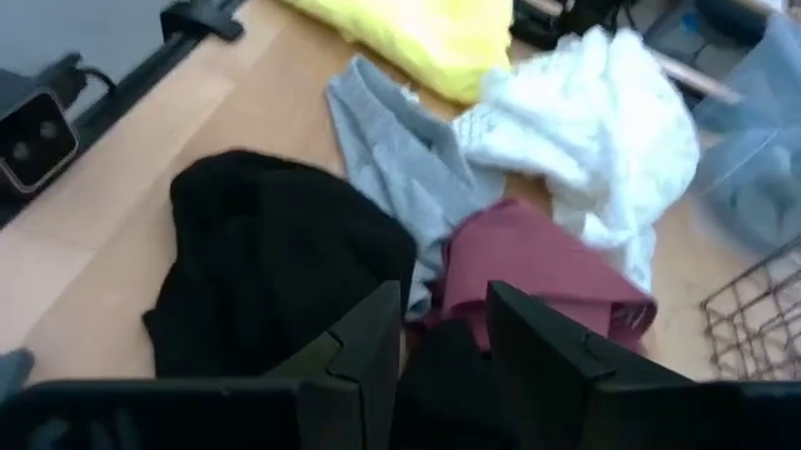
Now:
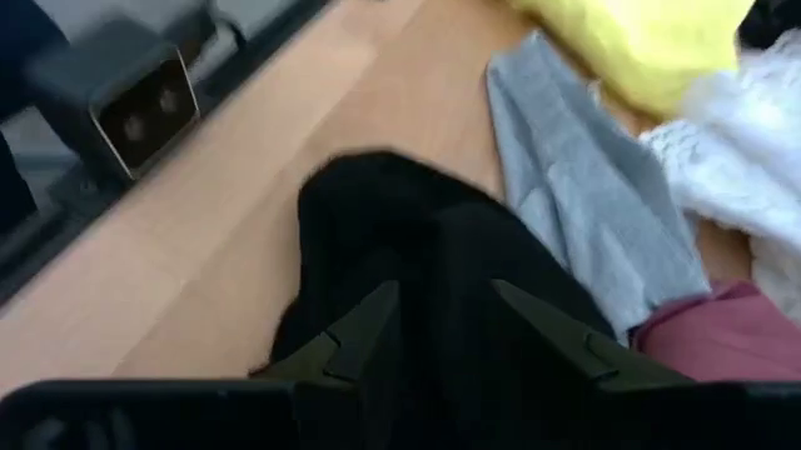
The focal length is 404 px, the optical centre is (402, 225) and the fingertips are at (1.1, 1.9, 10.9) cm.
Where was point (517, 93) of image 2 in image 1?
[346, 99]
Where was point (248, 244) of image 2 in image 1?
[132, 236]
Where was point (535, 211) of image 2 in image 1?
[366, 180]
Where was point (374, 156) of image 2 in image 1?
[229, 154]
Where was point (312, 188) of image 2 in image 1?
[179, 183]
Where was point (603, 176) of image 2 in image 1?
[409, 146]
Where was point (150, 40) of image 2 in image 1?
[27, 84]
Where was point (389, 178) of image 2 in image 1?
[244, 168]
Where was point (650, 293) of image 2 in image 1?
[447, 216]
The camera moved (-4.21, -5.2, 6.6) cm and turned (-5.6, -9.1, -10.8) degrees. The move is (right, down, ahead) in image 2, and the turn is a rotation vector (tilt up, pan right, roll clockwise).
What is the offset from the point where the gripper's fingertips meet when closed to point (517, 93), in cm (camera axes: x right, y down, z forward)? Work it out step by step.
Same point in image 1: (346, 99)
Lens distortion: small
Corrected for the turn = (346, 99) rotated by (5.6, 9.1, 10.8) degrees = (438, 53)
Disparity in x = 438 − 517 = -79 px
Pixels from centre = 438 − 402 = 36 px
Depth = (focal length × move right − pixels from centre × move ahead) / disparity = (404 × (-4.21) − 36 × 6.6) / (-79) = (-1700.84 − 237.6) / (-79) = -1938.44 / (-79) = 24.5 cm
Right of the camera = (x − centre x) × depth / focal length = (517 − 402) × 24.5 / 404 = 7.0 cm
Down from the camera = (y − centre y) × depth / focal length = (93 − 225) × 24.5 / 404 = -8.0 cm
From the fingertips = (right, down, depth) − fingertips = (7.0, -8.0, 24.5) − (1.1, 1.9, 10.9) = (5.9, -9.9, 13.6) cm
Is that point where the fingertips would close? no
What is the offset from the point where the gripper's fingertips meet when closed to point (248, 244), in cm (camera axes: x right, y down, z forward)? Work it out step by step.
Same point in image 1: (132, 236)
Lens distortion: small
Corrected for the turn = (132, 236) rotated by (5.6, 9.1, 10.8) degrees = (221, 156)
Disparity in y = 156 − 244 = -88 px
Pixels from centre = 156 − 225 = -69 px
Depth = (focal length × move down − pixels from centre × move ahead) / disparity = (404 × (-5.2) − (-69) × 6.6) / (-88) = (-2100.8 − (-455.4)) / (-88) = -1645.4 / (-88) = 18.7 cm
Right of the camera = (x − centre x) × depth / focal length = (248 − 402) × 18.7 / 404 = -7.1 cm
Down from the camera = (y − centre y) × depth / focal length = (244 − 225) × 18.7 / 404 = 0.9 cm
From the fingertips = (right, down, depth) − fingertips = (-7.1, 0.9, 18.7) − (1.1, 1.9, 10.9) = (-8.2, -1.0, 7.8) cm
Is that point where the fingertips would close? no
